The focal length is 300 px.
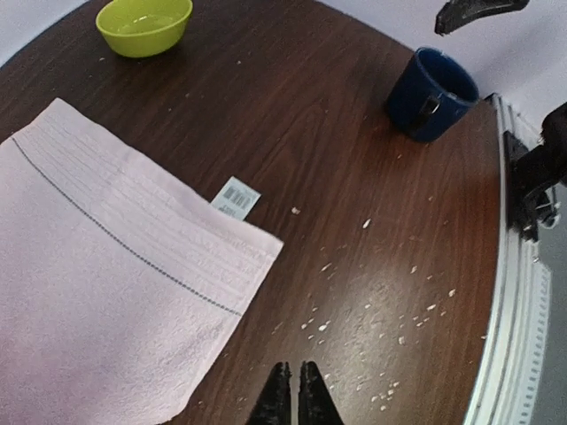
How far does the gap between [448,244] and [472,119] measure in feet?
0.814

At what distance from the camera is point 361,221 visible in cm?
27.3

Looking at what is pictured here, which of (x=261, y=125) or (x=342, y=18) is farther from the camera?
(x=342, y=18)

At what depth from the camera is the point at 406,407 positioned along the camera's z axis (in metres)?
0.216

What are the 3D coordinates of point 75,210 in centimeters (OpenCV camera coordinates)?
(-18.7, -1.0, 21.2)

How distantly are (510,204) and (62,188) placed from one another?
532 millimetres

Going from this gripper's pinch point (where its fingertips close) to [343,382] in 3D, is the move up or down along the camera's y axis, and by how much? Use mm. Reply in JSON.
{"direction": "down", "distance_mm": 77}

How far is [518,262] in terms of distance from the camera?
31.0cm

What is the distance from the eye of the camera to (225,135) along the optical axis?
10.82 inches

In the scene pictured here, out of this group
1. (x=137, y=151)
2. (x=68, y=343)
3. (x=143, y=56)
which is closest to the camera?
(x=68, y=343)

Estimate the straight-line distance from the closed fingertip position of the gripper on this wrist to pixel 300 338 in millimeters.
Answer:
135

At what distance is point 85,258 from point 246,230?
0.139 meters

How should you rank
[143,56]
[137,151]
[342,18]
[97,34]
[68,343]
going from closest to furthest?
[68,343]
[137,151]
[143,56]
[97,34]
[342,18]

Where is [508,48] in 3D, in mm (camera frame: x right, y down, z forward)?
(396, -315, 378)

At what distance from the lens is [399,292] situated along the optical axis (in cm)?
25.6

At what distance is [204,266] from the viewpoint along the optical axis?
22.5 cm

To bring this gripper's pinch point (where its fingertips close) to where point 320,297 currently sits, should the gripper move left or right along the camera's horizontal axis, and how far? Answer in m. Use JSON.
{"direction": "right", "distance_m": 0.023}

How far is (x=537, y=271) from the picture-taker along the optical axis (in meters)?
0.314

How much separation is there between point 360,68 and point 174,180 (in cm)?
29.0

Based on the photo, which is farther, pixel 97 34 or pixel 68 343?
pixel 97 34

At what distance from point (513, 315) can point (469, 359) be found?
9.6 centimetres

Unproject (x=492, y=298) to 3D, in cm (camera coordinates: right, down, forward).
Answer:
(22.9, 8.8, 27.9)

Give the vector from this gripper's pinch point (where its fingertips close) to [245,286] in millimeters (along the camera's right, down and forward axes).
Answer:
(-36, -2, 134)

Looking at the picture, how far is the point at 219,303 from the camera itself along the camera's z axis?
0.217m

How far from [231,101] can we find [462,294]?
318mm

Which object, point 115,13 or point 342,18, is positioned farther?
point 342,18

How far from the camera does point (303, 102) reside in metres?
0.315
